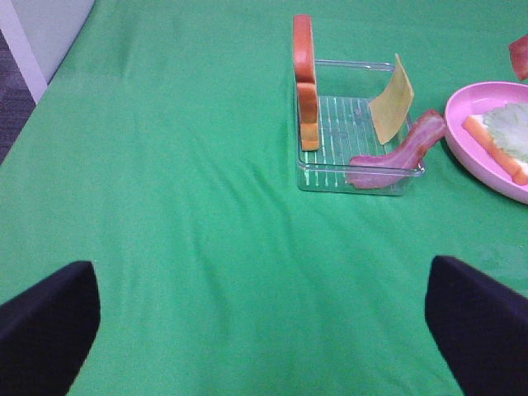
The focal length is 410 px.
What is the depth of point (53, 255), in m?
0.396
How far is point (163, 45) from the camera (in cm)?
63.6
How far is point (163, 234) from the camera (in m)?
0.417
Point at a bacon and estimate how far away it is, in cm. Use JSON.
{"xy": [430, 128], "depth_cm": 42.8}
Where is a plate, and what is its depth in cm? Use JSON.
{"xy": [477, 98], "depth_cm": 56.2}
